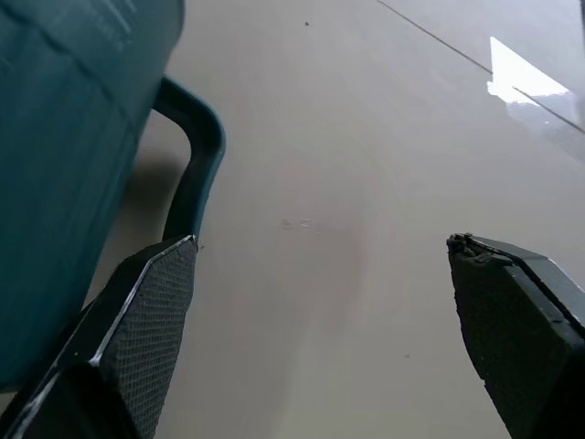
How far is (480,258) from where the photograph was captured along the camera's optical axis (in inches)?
3.26

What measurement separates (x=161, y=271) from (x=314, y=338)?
0.074 m

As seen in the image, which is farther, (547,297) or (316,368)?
(316,368)

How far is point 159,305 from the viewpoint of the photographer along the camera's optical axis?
75 mm

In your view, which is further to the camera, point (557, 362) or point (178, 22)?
point (178, 22)

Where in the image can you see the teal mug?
(73, 137)

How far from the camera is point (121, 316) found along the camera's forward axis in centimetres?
6.1

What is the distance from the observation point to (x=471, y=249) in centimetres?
8.9

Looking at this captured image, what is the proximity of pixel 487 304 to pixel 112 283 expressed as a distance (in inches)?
3.04

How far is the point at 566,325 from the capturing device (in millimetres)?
59

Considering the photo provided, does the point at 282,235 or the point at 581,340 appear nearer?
the point at 581,340

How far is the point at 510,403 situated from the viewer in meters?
0.070

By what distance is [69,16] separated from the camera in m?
0.069

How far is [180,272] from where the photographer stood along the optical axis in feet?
0.289

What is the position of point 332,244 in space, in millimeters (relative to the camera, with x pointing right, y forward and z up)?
(18, 148, -10)

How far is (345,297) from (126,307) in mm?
96

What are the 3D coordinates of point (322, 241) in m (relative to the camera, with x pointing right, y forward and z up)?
(0.014, 0.147, -0.009)

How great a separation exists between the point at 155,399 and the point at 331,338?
0.253 feet
